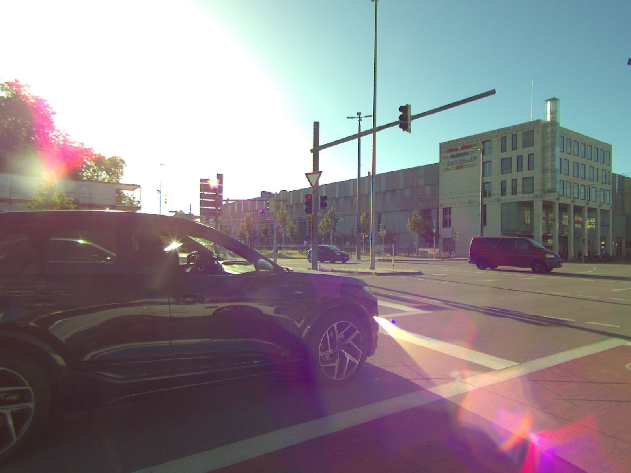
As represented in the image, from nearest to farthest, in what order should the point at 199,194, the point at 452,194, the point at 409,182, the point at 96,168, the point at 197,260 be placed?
the point at 197,260
the point at 199,194
the point at 96,168
the point at 452,194
the point at 409,182

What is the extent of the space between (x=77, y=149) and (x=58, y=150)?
14848 millimetres

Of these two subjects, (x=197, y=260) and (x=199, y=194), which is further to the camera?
(x=199, y=194)

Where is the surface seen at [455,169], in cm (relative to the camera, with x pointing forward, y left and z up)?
(7259, -2543, 1174)

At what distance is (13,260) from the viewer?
2.52 m

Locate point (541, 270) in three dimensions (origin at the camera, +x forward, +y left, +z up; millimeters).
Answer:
(21056, -11847, -1744)

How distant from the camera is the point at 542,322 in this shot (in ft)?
24.1

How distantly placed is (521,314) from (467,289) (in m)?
3.53

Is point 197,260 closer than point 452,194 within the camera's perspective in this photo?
Yes

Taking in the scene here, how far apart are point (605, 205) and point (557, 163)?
64.1ft

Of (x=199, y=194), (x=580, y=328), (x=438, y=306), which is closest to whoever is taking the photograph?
(x=580, y=328)

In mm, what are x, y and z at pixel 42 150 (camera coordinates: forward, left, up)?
(51096, 37254, 11244)

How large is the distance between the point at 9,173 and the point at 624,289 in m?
49.9

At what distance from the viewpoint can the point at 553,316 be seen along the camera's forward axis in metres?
8.02

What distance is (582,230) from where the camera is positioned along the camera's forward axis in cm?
7076

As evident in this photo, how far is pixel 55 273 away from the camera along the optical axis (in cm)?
261

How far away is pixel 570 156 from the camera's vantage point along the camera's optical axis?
68.6 metres

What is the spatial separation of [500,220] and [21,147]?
7113 centimetres

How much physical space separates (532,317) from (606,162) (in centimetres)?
8709

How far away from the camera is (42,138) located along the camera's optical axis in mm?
46093

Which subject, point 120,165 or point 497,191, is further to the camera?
point 497,191

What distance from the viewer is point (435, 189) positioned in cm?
7596

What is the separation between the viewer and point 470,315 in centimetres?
783
